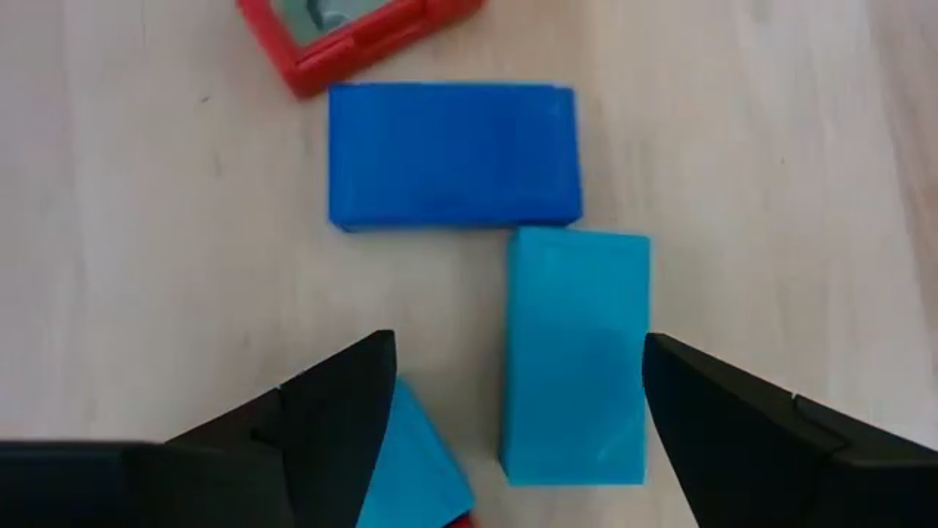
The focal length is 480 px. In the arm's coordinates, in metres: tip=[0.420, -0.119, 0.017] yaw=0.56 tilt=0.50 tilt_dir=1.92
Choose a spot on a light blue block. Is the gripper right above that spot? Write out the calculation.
Light blue block: pixel (575, 352)
Spot straight below the gripper: (511, 350)
Gap right in the picture ≈ 0.016 m
Gap up in the picture ≈ -0.001 m
Picture right, in the arm's axes = (cos(yaw), sin(yaw)) = (cos(0.56), sin(0.56)) = (0.847, 0.531)
Picture up, in the arm's axes = (-sin(yaw), cos(yaw)) = (-0.531, 0.847)
Move = gap right · picture right + gap up · picture up = 0.016 · (0.847, 0.531) + (-0.001) · (-0.531, 0.847) = (0.014, 0.008) m
Goal = tip + move = (0.420, -0.119) + (0.014, 0.008) = (0.434, -0.111) m
Length of the move = √(0.014² + 0.008²) = 0.016 m
Lined up (within 0.02 m)? 0.016 < 0.02, so yes
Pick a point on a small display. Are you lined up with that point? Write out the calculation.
Small display: pixel (353, 37)
Spot straight below the gripper: (511, 350)
Gap right in the picture ≈ -0.040 m
Gap up in the picture ≈ 0.078 m
Picture right, in the arm's axes = (cos(yaw), sin(yaw)) = (cos(0.56), sin(0.56)) = (0.847, 0.531)
Picture up, in the arm's axes = (-sin(yaw), cos(yaw)) = (-0.531, 0.847)
Move = gap right · picture right + gap up · picture up = -0.040 · (0.847, 0.531) + 0.078 · (-0.531, 0.847) = (-0.075, 0.045) m
Goal = tip + move = (0.420, -0.119) + (-0.075, 0.045) = (0.345, -0.074) m
Length of the move = √((-0.075)² + 0.045²) = 0.087 m
Lined up (within 0.02 m)? 0.087 ≥ 0.02, so no
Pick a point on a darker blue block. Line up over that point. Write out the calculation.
Darker blue block: pixel (452, 153)
Spot straight below the gripper: (511, 350)
Gap right in the picture ≈ -0.015 m
Gap up in the picture ≈ 0.048 m
Picture right, in the arm's axes = (cos(yaw), sin(yaw)) = (cos(0.56), sin(0.56)) = (0.847, 0.531)
Picture up, in the arm's axes = (-sin(yaw), cos(yaw)) = (-0.531, 0.847)
Move = gap right · picture right + gap up · picture up = -0.015 · (0.847, 0.531) + 0.048 · (-0.531, 0.847) = (-0.038, 0.033) m
Goal = tip + move = (0.420, -0.119) + (-0.038, 0.033) = (0.382, -0.086) m
Length of the move = √((-0.038)² + 0.033²) = 0.050 m
Lined up before the move (within 0.02 m)? 0.050 ≥ 0.02, so no
